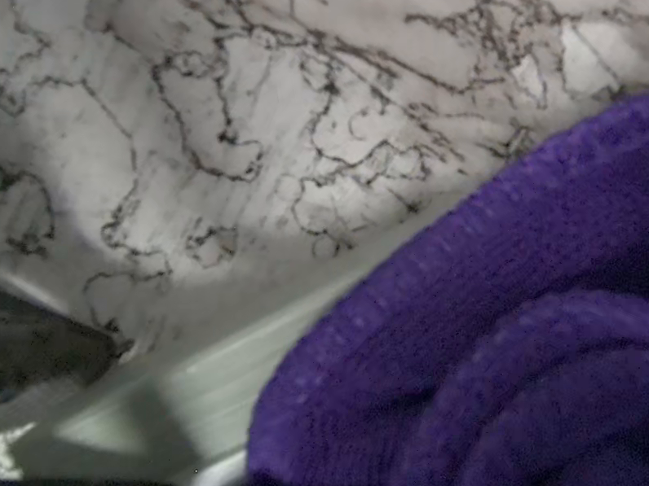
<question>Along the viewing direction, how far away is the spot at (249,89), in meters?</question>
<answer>0.102</answer>
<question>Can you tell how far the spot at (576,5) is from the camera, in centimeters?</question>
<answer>8.3</answer>
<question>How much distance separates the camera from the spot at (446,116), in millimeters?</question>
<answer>93</answer>
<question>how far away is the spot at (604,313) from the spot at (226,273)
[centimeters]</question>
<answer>6.9</answer>
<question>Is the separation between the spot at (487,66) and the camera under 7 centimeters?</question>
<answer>no</answer>
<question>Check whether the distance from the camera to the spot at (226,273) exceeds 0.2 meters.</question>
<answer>no</answer>
